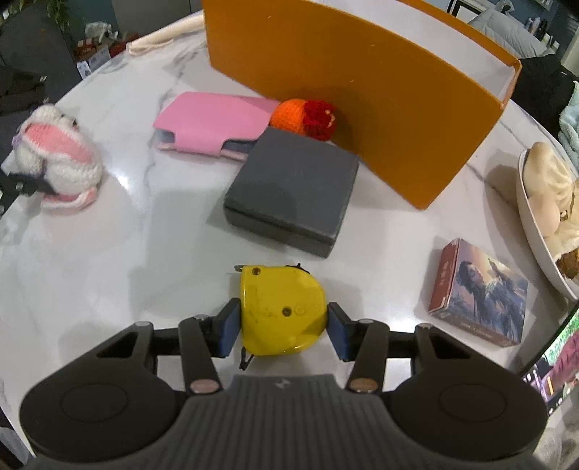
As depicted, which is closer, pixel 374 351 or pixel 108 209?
pixel 374 351

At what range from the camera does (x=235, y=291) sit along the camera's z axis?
0.17m

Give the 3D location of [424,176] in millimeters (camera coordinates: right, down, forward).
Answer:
(102, -49, 177)

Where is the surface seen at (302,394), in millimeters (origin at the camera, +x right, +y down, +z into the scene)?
(4, 33, 53)

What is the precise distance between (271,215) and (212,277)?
5.8 centimetres

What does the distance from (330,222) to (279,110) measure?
10.2 cm

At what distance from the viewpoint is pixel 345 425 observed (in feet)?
0.14

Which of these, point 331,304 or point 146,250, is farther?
point 146,250

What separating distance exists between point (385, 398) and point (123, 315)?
173 mm

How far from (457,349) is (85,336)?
220 mm

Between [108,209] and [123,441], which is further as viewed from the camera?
[108,209]

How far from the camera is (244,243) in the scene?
184 millimetres

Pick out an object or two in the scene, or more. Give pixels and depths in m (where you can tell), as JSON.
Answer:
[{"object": "grey flat box", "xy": [293, 188], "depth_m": 0.165}, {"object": "white bowl", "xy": [532, 231]}, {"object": "orange-and-red crochet ball", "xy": [307, 115], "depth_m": 0.184}, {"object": "pink wallet", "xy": [214, 123], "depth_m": 0.200}, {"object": "picture card box", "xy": [481, 293], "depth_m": 0.151}, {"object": "tall orange box", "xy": [380, 94], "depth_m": 0.157}]

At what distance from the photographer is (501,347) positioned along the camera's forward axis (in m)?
0.15

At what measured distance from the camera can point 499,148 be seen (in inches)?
9.93

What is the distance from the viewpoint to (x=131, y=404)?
0.149ft

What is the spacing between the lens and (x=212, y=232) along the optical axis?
7.35 inches
